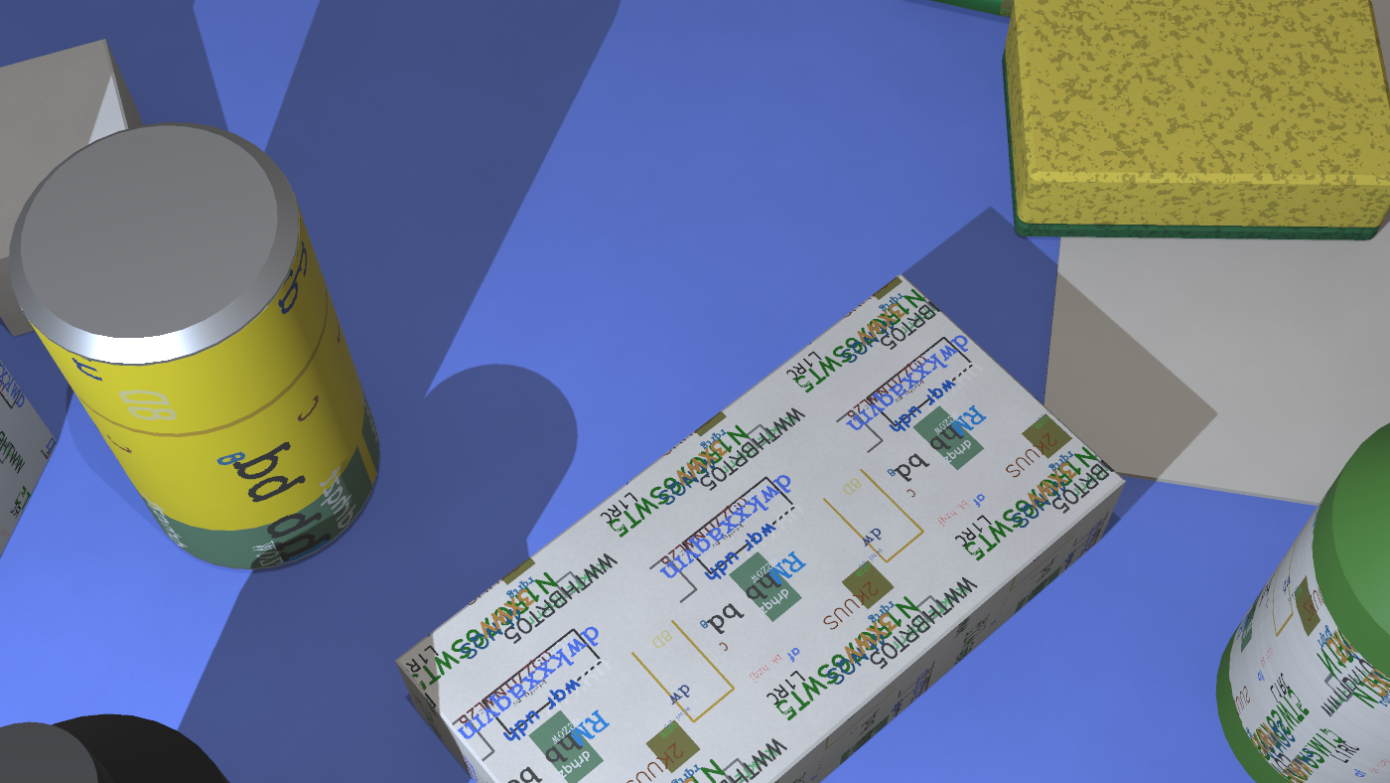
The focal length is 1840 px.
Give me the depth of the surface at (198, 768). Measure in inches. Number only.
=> 14.9
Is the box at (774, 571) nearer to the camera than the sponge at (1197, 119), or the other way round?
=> box
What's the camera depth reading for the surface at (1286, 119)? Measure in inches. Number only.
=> 21.2
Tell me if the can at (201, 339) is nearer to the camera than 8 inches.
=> No
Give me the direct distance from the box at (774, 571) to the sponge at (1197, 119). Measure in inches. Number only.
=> 7.6
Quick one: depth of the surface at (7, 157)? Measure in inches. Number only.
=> 20.9
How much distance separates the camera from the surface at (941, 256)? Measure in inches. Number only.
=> 21.9
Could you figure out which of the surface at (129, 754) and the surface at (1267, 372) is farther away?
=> surface at (1267, 372)
